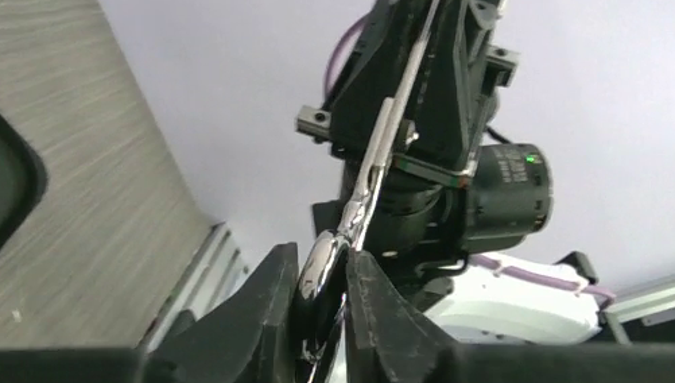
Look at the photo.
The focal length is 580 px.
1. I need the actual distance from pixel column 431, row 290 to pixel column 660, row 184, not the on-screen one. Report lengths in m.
It comes to 0.498 m.
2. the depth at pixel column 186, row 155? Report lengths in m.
About 0.755 m from the camera.
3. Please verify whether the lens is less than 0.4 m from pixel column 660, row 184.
No
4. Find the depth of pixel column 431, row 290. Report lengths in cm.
Close to 37.9 cm.
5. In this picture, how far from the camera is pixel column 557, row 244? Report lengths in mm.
768 mm or so.
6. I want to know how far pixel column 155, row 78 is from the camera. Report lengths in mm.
Around 718 mm.
